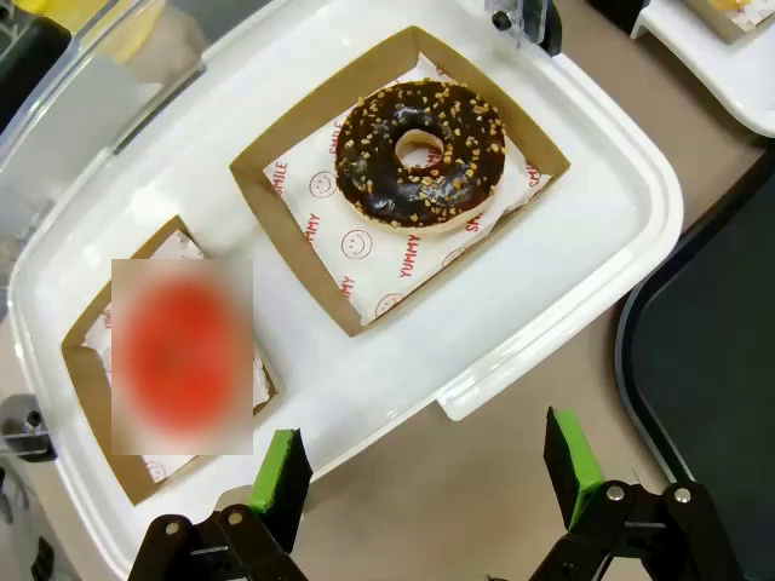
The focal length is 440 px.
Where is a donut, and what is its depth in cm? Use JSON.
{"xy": [434, 199], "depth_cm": 21.2}
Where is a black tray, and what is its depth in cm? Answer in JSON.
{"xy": [695, 335], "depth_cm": 20.9}
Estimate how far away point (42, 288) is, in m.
0.310
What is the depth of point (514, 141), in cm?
23.4
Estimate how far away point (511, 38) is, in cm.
22.5
